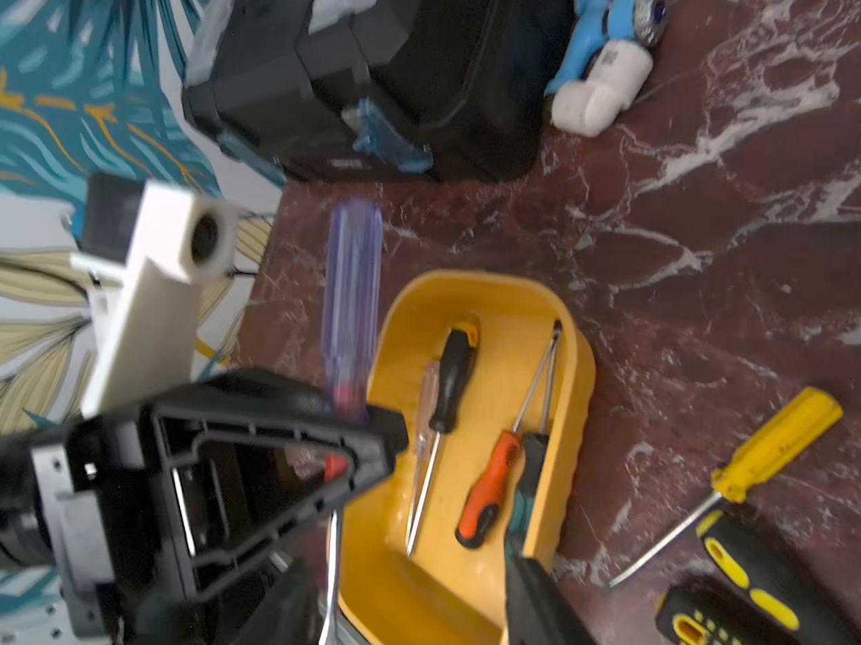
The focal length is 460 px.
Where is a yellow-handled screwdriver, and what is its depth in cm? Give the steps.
Location: (811, 412)
Endpoints: (609, 585), (830, 397)
Span in pixels = sqrt((830 - 609)^2 + (585 - 397)^2) = 290 px
Actual span: about 15.3 cm
Distance from the camera = focal length * actual span / span in pixels = 460 * 15.3 / 290 = 24.3 cm
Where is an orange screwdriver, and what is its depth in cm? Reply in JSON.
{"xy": [484, 500], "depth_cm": 32.3}
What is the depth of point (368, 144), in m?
0.37
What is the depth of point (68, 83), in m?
0.55
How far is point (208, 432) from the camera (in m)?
0.15
